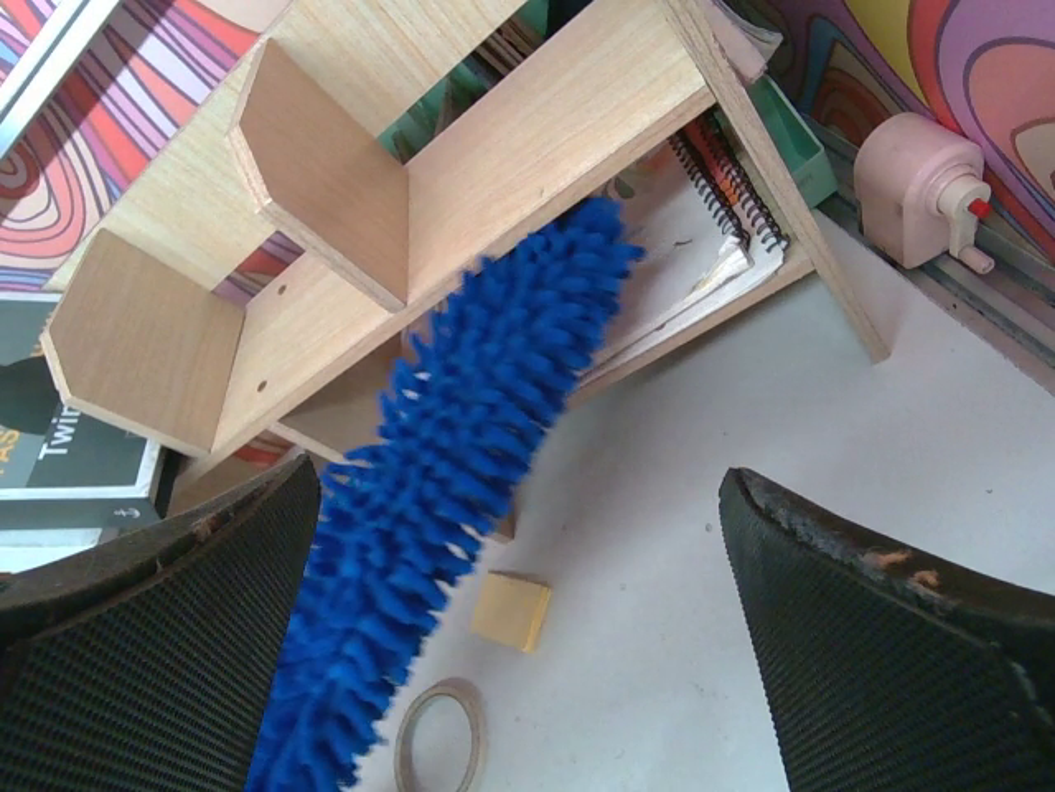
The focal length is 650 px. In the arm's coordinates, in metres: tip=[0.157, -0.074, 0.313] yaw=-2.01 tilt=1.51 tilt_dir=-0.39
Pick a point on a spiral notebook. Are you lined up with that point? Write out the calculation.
Spiral notebook: at (694, 210)
Spot straight below the gripper: (877, 701)
Error right in the picture: about 0.004 m
Error up in the picture: about 0.257 m
Picture right, in the arm's axes = (cos(yaw), sin(yaw)) = (cos(-2.01), sin(-2.01)) = (-0.425, -0.905)
Picture up, in the arm's axes = (-sin(yaw), cos(yaw)) = (0.905, -0.425)
Move = error right * picture right + error up * picture up = 0.004 * (-0.425, -0.905) + 0.257 * (0.905, -0.425) = (0.231, -0.113) m
New position = tip + move = (0.157, -0.074) + (0.231, -0.113) = (0.388, -0.187) m
Length of the move = sqrt(0.231^2 + (-0.113)^2) = 0.257 m
Lined up (within 0.02 m)? 0.257 >= 0.02, so no
